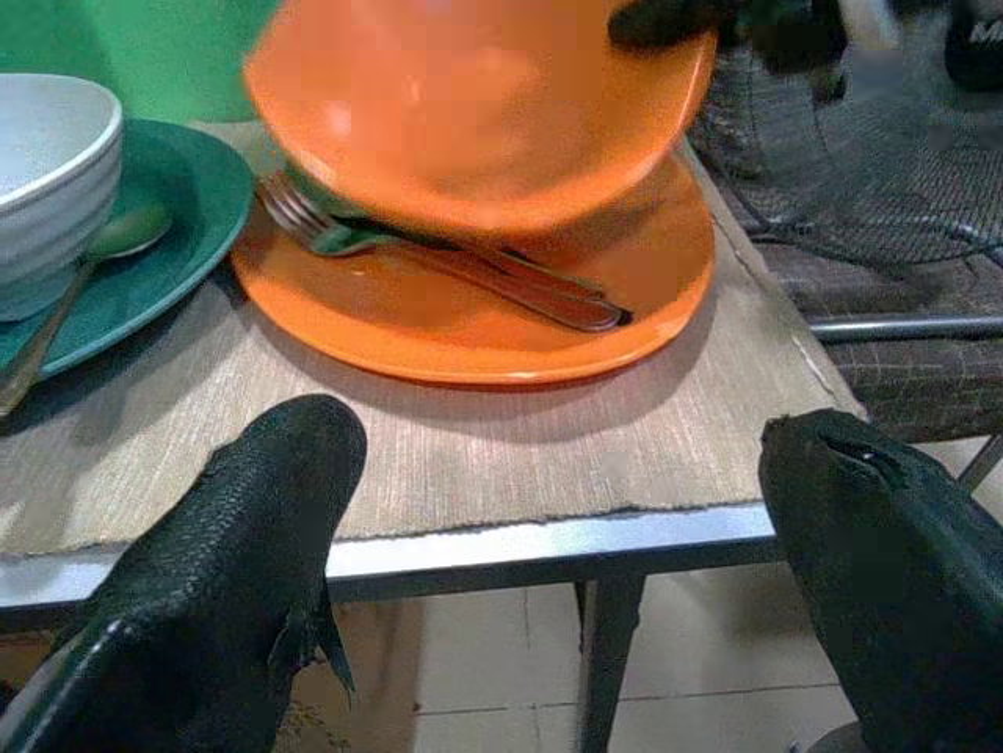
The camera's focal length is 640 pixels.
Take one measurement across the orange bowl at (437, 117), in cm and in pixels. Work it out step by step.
Real size ≈ 16.8 cm
Endpoints: (262, 117), (691, 117)
Apparent size = 691 − 262 = 429 px
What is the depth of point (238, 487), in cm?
7.0
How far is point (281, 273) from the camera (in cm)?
27.3
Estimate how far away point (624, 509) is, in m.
0.210
